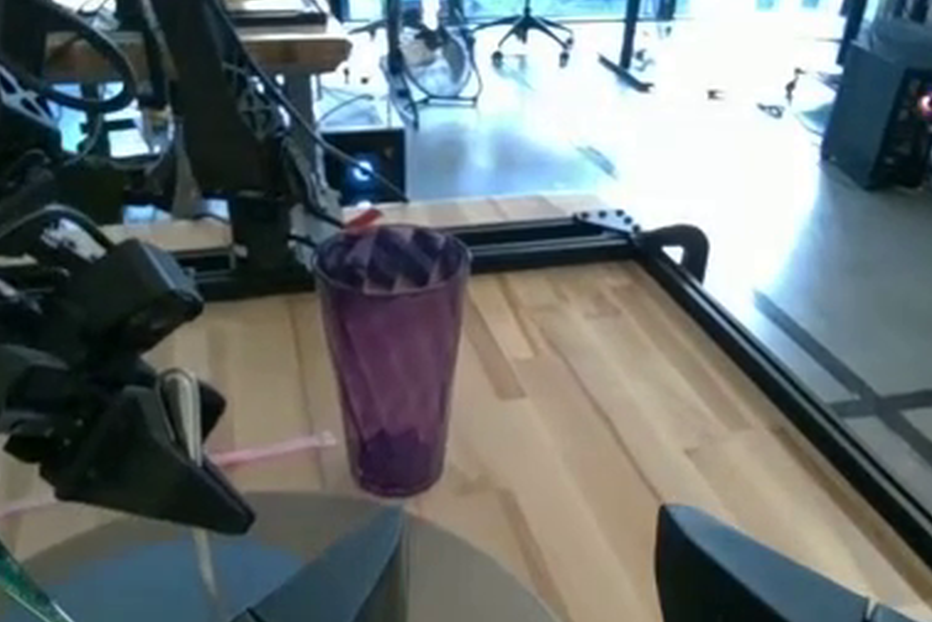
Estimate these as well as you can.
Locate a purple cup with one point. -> column 393, row 356
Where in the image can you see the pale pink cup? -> pale pink cup not visible
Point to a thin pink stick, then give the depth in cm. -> column 269, row 452, 56 centimetres
